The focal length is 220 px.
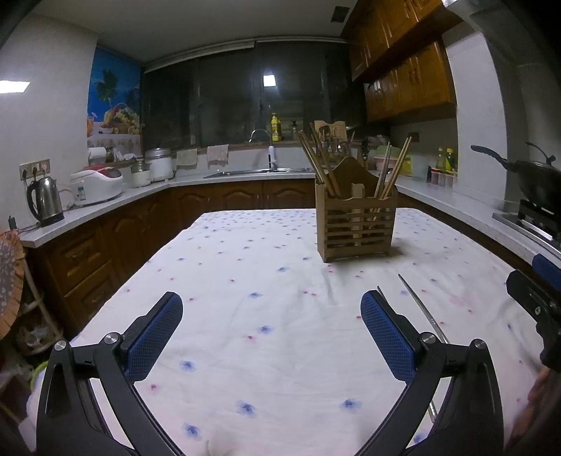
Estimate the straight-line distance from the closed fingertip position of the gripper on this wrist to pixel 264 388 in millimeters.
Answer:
110

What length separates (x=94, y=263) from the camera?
0.757 meters

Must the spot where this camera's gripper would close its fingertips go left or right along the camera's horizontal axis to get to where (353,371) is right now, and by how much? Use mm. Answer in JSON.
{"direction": "right", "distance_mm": 80}

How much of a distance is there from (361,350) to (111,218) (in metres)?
1.160

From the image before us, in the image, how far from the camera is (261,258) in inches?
15.90

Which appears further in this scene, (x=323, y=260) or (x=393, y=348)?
(x=323, y=260)

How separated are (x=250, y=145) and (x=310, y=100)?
0.765m

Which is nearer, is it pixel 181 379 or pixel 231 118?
pixel 181 379

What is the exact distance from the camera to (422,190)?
31.02 inches

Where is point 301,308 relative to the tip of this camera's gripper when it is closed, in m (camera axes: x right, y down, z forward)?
(0.041, 0.065, 0.135)

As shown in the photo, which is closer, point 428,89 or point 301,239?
point 301,239

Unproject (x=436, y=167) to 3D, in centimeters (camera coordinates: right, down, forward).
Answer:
(108.3, -40.9, 105.4)

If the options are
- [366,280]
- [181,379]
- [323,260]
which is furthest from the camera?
[323,260]

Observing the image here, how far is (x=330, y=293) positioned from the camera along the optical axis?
291 mm

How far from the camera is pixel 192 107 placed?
191.8cm

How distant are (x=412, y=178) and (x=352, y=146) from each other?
749 mm

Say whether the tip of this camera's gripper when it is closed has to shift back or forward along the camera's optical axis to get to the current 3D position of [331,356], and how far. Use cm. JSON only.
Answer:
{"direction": "forward", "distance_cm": 5.7}

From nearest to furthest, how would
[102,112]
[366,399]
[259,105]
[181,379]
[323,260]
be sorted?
[366,399] < [181,379] < [323,260] < [102,112] < [259,105]

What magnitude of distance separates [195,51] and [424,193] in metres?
2.457

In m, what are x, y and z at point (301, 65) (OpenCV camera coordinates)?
(0.322, -1.667, 1.712)

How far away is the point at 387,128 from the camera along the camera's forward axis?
5.960 feet

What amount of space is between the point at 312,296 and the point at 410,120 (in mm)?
1782

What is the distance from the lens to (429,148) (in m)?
1.216

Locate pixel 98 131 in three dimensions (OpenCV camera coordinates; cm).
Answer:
(-147.7, -85.2, 127.9)

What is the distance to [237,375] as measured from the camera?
17.0 cm

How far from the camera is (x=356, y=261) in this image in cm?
36.8

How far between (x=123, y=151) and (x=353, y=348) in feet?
7.594
